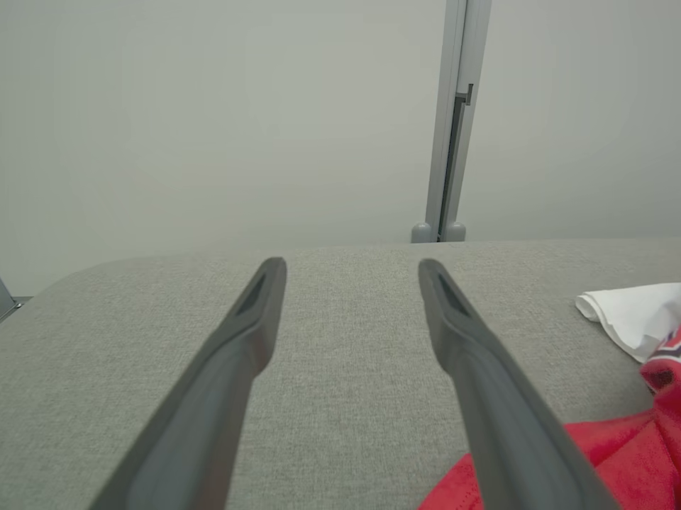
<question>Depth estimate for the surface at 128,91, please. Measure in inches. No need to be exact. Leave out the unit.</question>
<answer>23</answer>
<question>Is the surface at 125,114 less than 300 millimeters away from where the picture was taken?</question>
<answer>No</answer>
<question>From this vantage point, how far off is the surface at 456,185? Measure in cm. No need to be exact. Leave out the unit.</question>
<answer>65</answer>
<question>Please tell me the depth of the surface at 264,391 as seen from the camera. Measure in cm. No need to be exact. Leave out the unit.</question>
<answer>23</answer>
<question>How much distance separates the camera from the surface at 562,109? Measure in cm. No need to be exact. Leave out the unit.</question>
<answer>56</answer>
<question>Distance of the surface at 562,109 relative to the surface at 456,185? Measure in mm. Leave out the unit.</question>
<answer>218</answer>
